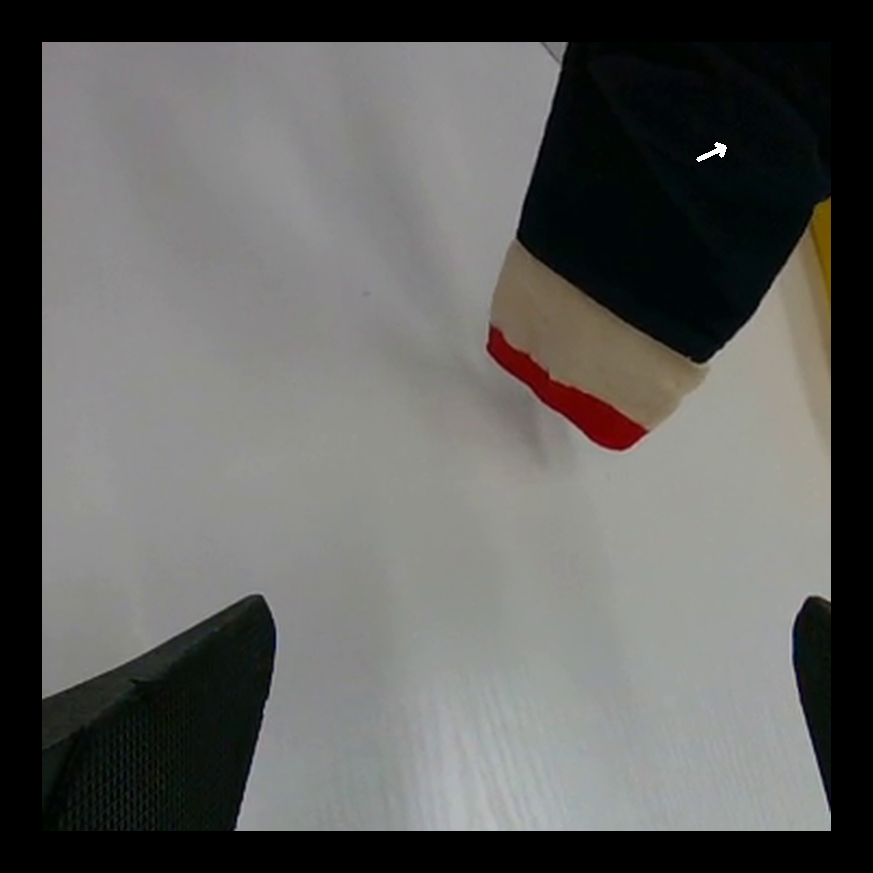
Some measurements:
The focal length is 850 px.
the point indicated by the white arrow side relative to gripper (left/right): right
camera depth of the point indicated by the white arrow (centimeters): 19.2
